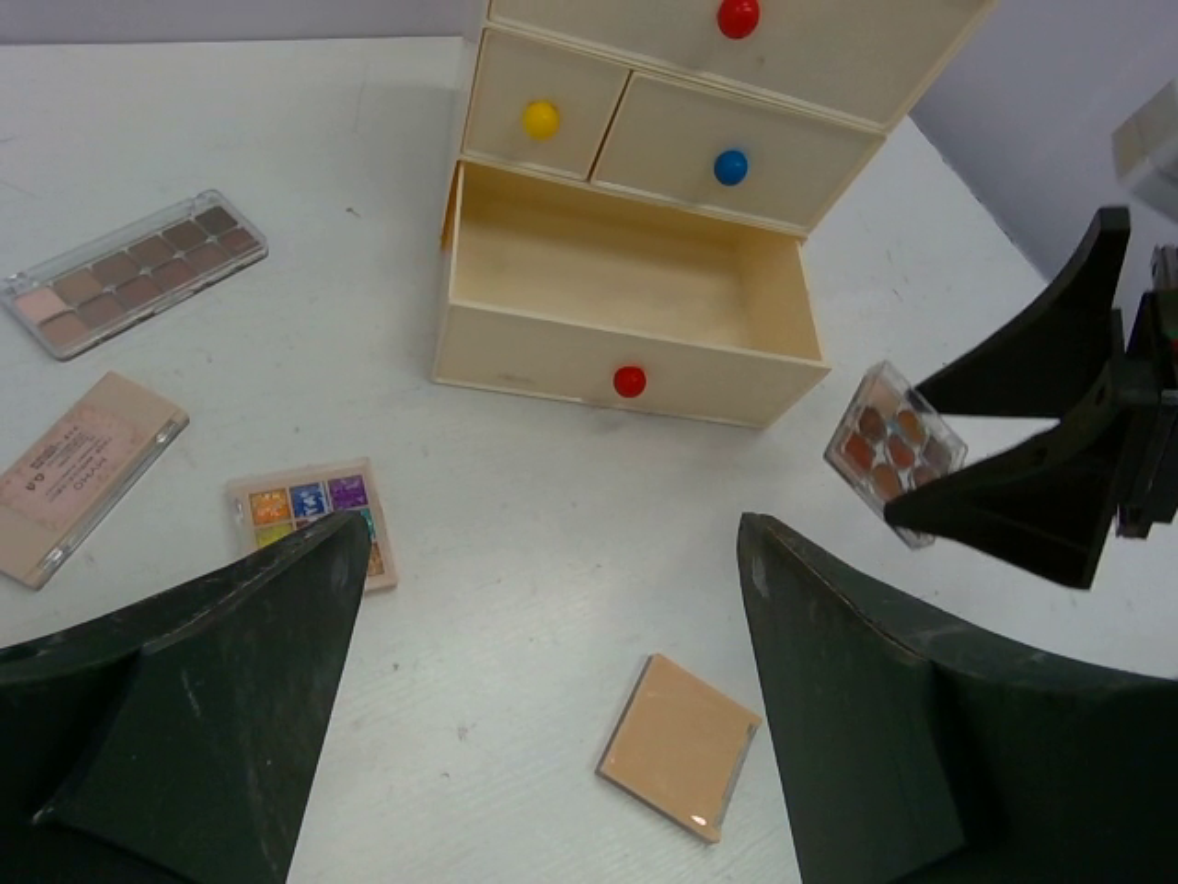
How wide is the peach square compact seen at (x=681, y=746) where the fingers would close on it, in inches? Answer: Looks like 2.7 inches.
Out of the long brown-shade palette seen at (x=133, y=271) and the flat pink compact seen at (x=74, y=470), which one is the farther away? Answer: My answer is the long brown-shade palette.
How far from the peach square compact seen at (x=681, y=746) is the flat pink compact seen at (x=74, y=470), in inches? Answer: 12.8 inches
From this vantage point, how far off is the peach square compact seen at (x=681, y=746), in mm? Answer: Roughly 365 millimeters.
